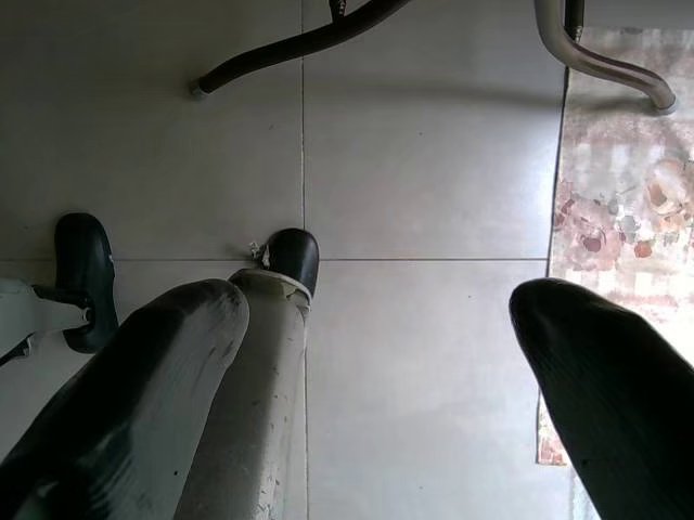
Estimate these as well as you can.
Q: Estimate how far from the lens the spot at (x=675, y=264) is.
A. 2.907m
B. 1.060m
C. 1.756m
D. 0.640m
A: D.
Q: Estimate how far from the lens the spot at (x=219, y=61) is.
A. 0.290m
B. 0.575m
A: B.
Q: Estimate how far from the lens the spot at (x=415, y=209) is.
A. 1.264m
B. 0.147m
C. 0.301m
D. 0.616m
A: D.
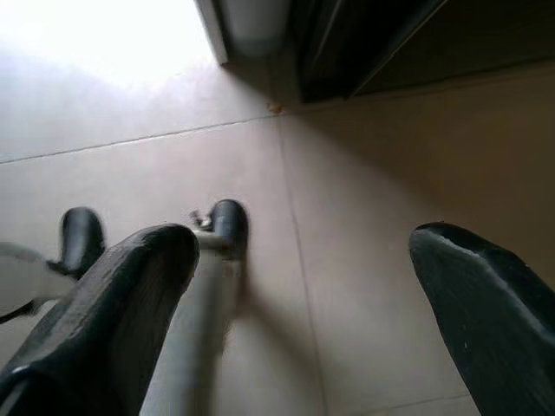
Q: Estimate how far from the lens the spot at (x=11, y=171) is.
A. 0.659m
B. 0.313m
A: A.
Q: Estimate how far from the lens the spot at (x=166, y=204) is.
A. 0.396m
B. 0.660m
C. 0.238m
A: B.
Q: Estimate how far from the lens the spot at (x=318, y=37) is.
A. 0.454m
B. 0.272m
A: A.
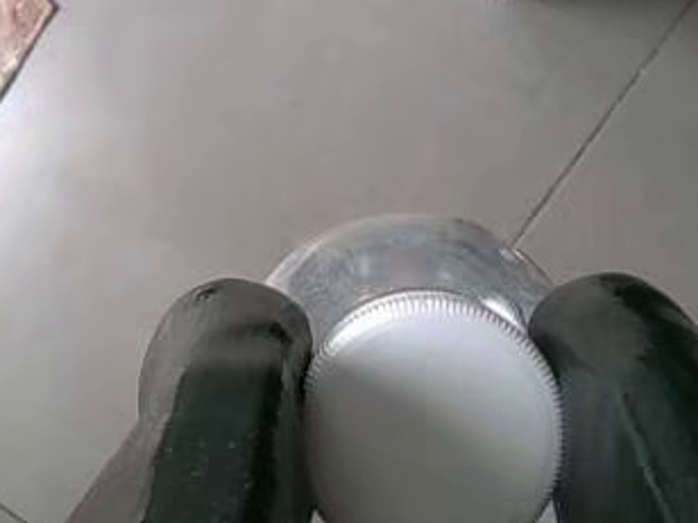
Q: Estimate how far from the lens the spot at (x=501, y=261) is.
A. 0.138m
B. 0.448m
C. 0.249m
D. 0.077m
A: A.
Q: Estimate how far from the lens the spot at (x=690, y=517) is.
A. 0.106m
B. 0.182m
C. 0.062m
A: C.
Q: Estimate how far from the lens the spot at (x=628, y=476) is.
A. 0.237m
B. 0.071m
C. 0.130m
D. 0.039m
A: B.
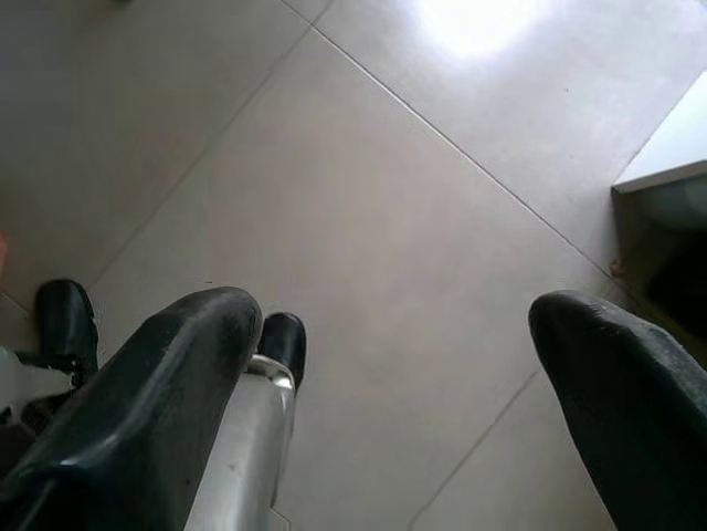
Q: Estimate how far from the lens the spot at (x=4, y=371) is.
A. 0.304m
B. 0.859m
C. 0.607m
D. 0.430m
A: D.
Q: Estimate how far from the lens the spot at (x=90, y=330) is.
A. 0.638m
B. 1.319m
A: A.
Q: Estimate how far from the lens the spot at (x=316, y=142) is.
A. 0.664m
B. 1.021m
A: A.
